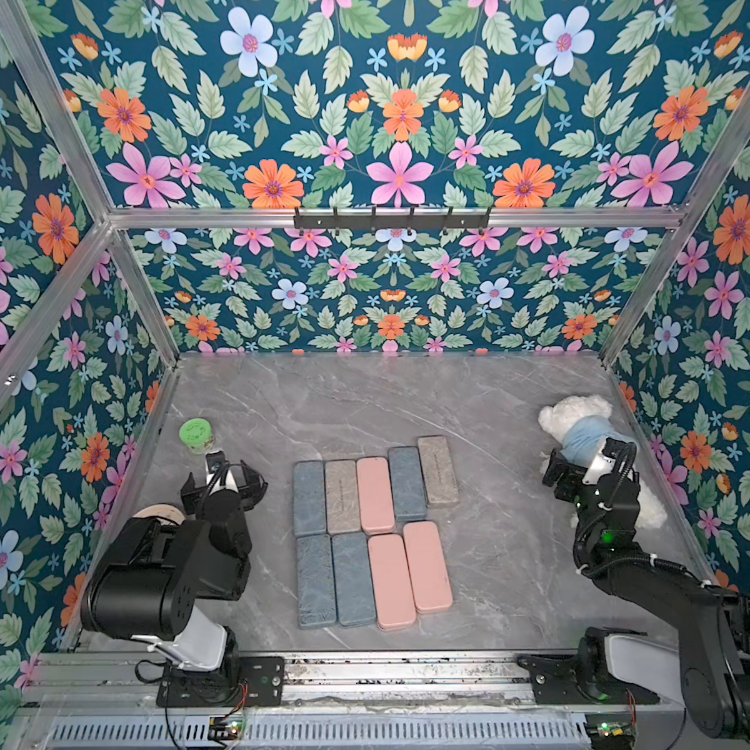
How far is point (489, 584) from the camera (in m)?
0.858
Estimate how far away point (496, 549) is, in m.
0.894
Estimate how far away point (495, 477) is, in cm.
99.3
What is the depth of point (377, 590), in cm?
81.6
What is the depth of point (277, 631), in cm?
80.6
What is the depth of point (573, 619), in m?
0.815
